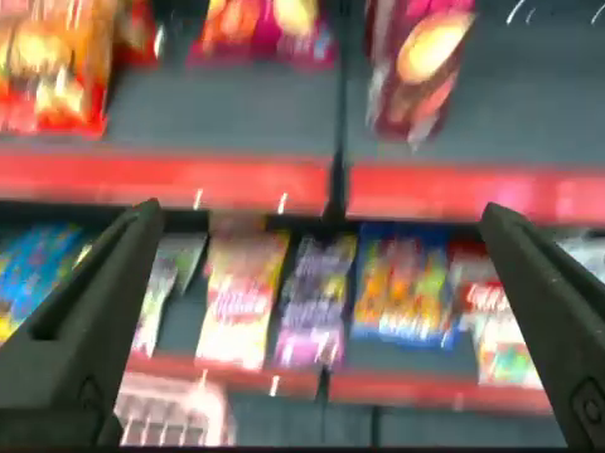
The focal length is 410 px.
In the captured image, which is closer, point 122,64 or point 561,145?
point 561,145

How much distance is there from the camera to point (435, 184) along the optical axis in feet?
1.069

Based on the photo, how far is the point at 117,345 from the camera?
9.6 cm

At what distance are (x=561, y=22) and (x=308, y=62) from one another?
0.327 metres

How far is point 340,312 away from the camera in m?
0.669

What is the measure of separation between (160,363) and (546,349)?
633mm

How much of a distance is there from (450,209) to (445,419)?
0.586m

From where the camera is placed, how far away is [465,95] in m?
0.400

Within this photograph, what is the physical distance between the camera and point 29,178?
366mm

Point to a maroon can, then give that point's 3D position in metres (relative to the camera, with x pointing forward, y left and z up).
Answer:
(414, 69), at (0.294, -0.079, 0.111)

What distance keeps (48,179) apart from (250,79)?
217 mm

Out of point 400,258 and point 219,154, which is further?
point 400,258

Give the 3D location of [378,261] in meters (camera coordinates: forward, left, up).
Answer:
(0.711, -0.132, -0.061)

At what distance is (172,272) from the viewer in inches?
28.02

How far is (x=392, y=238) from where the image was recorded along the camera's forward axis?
0.752m

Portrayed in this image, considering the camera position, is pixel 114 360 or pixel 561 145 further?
pixel 561 145

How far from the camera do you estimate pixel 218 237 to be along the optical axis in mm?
765

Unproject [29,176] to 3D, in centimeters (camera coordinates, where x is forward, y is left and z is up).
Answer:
(36.6, 24.8, 4.5)
